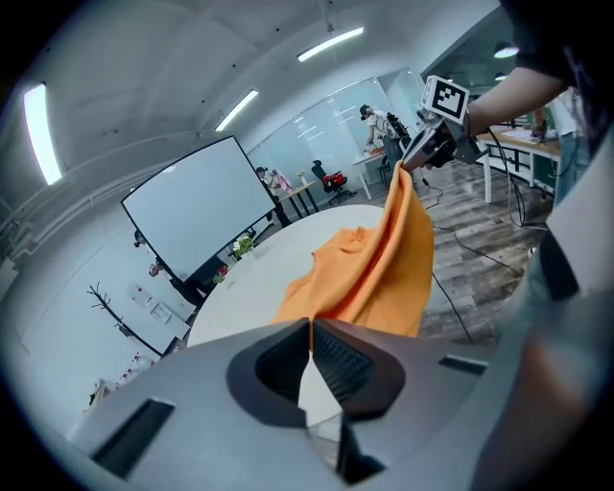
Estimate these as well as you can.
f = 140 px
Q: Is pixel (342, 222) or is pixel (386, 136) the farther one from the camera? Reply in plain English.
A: Of the pair pixel (342, 222) and pixel (386, 136), the one farther out is pixel (386, 136).
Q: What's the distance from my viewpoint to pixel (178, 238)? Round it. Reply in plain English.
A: Pixel (178, 238) has a depth from the camera of 0.95m.
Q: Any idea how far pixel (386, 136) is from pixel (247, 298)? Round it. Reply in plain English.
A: The straight-line distance between pixel (386, 136) and pixel (247, 298) is 2.70m.
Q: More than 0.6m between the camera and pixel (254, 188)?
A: Yep
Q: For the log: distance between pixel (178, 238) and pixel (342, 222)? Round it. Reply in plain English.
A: The distance of pixel (178, 238) from pixel (342, 222) is about 1.25m.
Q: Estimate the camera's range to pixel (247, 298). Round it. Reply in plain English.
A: The scene depth at pixel (247, 298) is 0.49m.
